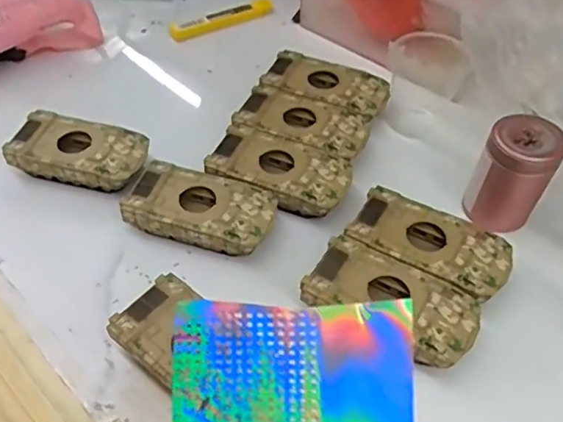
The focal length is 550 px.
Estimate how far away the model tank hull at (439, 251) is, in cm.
35.1
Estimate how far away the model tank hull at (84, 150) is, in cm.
40.7
